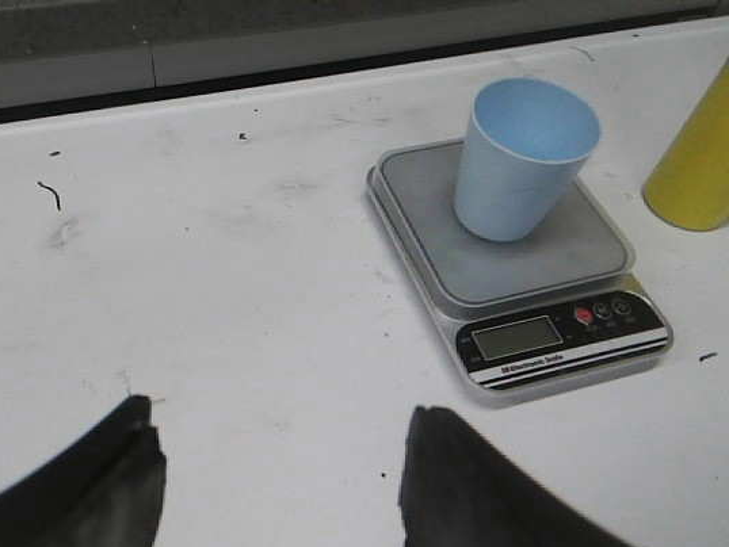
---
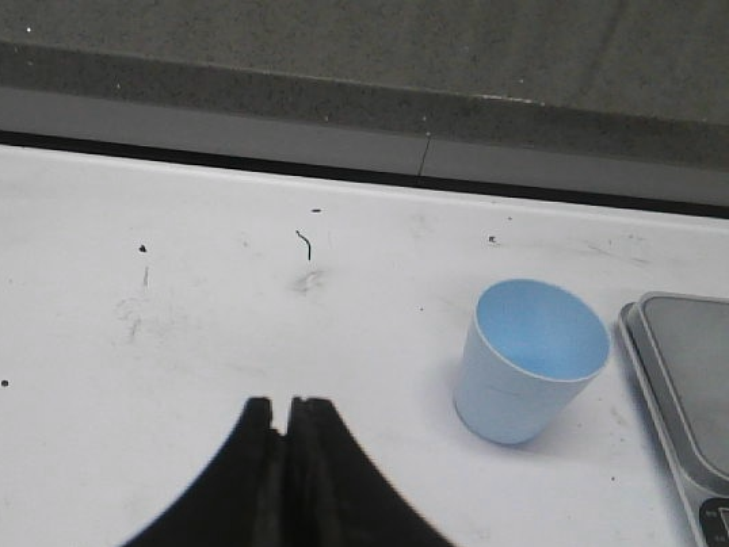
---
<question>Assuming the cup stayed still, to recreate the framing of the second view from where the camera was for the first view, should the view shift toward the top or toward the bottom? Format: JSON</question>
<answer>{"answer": "toward the top"}</answer>
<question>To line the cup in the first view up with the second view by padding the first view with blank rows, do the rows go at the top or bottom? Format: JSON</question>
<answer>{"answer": "top"}</answer>
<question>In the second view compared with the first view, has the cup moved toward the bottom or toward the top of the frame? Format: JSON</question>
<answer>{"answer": "toward the bottom"}</answer>
